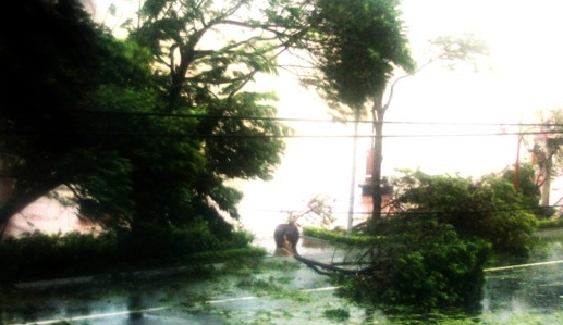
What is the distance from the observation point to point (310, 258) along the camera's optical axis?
2037cm

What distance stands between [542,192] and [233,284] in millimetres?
16307

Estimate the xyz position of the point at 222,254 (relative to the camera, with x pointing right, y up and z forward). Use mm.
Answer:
(-1424, -2242, 19014)

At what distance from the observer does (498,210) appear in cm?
2047

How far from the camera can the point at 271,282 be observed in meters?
17.3

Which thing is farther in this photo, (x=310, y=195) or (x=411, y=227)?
(x=310, y=195)

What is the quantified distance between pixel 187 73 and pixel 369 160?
31.7 ft

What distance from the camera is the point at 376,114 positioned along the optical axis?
21.9 m

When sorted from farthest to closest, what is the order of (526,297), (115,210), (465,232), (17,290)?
(465,232), (526,297), (17,290), (115,210)

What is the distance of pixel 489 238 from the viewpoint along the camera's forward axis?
21.8 meters

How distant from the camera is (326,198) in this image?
2157cm

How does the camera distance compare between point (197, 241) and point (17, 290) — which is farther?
point (197, 241)

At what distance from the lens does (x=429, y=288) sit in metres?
15.8

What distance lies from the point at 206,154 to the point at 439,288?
5.72 metres

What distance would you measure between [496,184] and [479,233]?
149 centimetres

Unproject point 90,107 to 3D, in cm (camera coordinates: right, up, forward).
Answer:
(-135, 39, 553)

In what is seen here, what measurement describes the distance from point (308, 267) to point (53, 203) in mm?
12012

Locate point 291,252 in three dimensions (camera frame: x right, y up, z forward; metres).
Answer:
(0.25, -2.33, 20.25)

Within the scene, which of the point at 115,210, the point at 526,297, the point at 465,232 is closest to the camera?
the point at 115,210

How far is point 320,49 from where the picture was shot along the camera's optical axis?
1751cm

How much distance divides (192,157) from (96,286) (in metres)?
3.72

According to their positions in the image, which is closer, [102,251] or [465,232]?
[102,251]

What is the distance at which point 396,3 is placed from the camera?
57.3 feet
